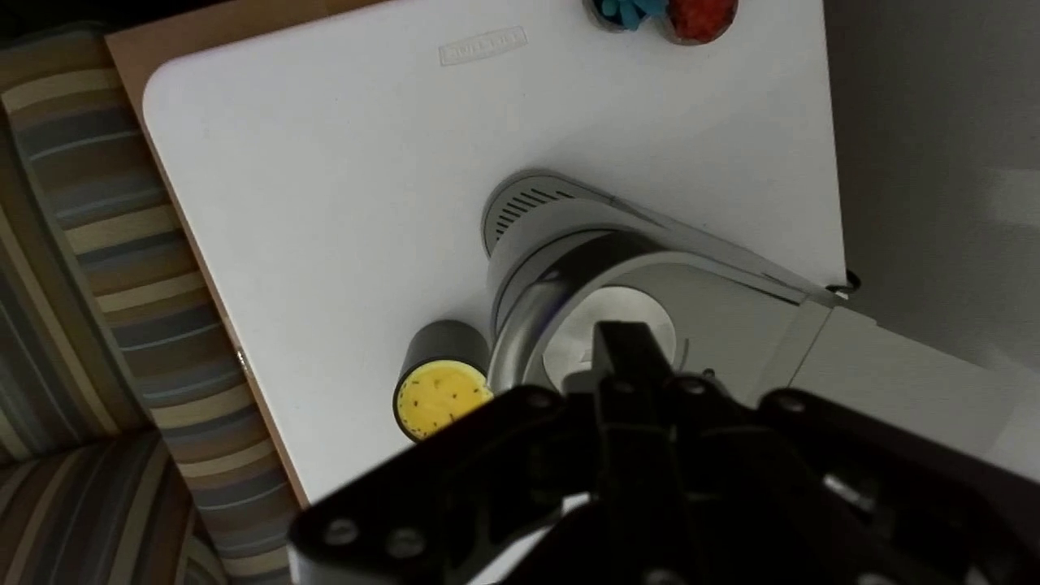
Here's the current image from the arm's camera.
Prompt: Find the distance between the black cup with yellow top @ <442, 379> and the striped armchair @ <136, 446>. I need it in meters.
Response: around 0.551 metres

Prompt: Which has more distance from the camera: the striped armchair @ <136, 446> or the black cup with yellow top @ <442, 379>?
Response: the striped armchair

